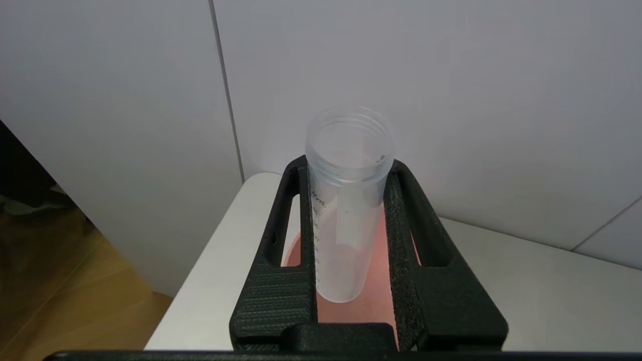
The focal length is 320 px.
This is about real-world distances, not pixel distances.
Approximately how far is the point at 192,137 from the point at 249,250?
0.517ft

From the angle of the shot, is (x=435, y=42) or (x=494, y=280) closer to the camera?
(x=435, y=42)

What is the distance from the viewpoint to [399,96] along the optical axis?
284mm

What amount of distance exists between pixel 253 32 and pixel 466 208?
0.288 metres

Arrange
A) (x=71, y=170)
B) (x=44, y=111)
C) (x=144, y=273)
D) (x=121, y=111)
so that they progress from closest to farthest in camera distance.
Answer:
(x=121, y=111), (x=44, y=111), (x=71, y=170), (x=144, y=273)

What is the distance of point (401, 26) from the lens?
24.1cm

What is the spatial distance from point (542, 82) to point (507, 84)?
0.078 ft

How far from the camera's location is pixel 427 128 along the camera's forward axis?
301 mm

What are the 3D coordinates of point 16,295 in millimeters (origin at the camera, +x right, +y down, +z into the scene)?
(-1035, 402, 1104)

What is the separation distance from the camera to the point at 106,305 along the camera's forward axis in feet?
3.577

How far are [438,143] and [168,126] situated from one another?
311 millimetres

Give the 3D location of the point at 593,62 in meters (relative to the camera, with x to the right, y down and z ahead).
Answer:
(0.193, -0.080, 0.224)

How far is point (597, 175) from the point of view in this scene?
0.941 ft

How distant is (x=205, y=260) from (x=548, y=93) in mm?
350

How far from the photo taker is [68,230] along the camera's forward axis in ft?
4.160

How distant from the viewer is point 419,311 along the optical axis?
0.224 ft

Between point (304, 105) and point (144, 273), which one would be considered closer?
point (304, 105)

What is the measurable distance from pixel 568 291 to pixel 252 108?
0.377m

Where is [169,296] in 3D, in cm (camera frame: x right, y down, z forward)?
(-50.8, 40.6, 110.0)

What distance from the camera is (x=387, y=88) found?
11.12 inches

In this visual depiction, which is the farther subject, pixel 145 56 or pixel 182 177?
pixel 182 177

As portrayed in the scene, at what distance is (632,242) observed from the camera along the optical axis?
0.333 m

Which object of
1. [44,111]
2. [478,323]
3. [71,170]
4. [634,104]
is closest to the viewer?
[478,323]
